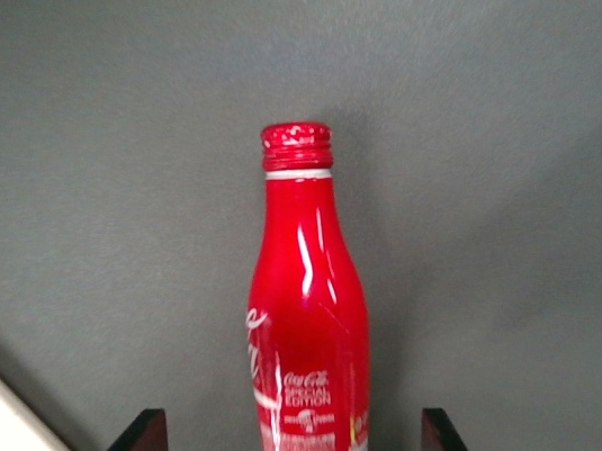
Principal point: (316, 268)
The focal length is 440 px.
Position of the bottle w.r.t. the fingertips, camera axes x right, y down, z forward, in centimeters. 0.7, -3.0, -0.3
